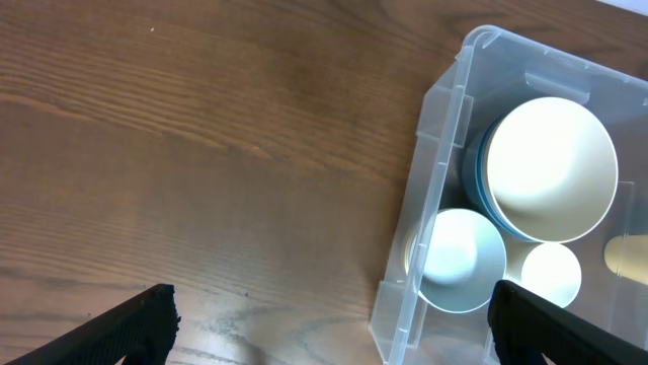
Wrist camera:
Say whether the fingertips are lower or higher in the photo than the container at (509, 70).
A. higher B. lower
B. lower
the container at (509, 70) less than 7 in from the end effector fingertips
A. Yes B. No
B. No
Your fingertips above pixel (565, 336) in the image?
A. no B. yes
B. yes
